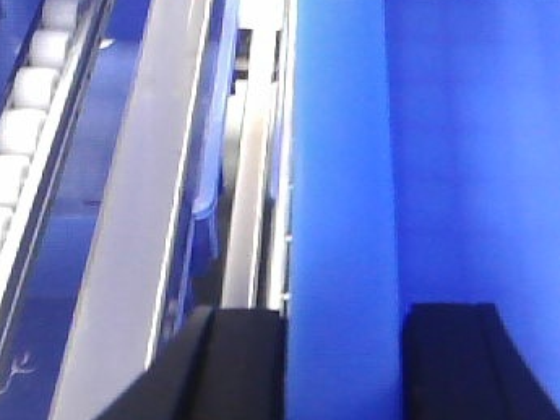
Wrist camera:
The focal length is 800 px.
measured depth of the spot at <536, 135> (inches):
11.8
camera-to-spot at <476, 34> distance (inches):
12.5
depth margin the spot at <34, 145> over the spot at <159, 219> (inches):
4.4
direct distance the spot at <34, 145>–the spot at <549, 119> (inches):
12.7
